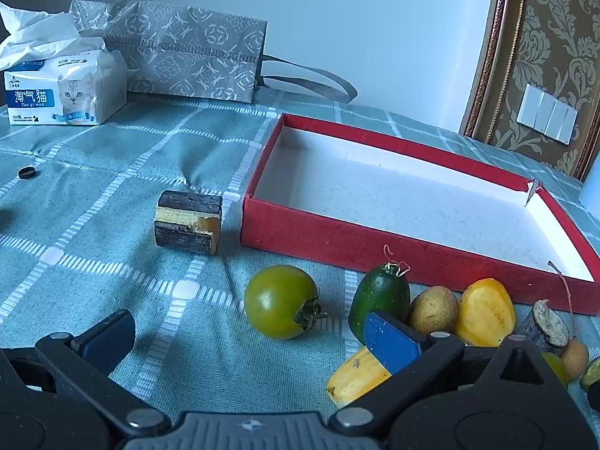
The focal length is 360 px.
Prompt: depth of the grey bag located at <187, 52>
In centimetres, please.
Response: 43.6 centimetres

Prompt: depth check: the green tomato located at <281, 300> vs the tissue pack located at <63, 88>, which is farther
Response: the tissue pack

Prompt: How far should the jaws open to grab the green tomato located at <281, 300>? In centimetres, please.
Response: 3.5 centimetres

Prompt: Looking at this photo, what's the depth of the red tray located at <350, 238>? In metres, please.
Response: 0.198 metres

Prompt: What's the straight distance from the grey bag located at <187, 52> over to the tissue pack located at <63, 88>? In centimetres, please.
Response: 18.2 centimetres

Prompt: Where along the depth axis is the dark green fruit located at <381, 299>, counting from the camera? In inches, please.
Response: 6.2 inches

